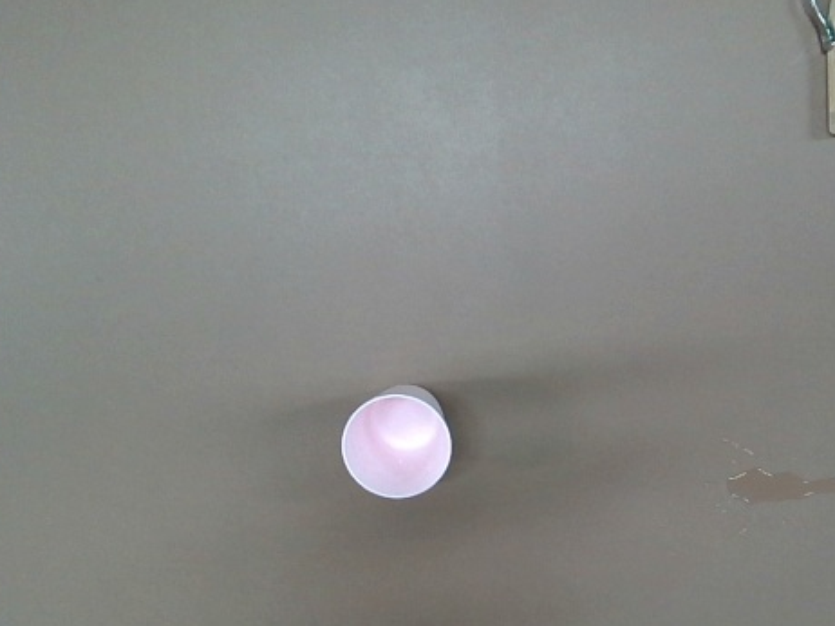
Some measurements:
How far should the jaws open to grab the pink cup?
A) 19 centimetres B) 13 centimetres C) 9 centimetres
-> C
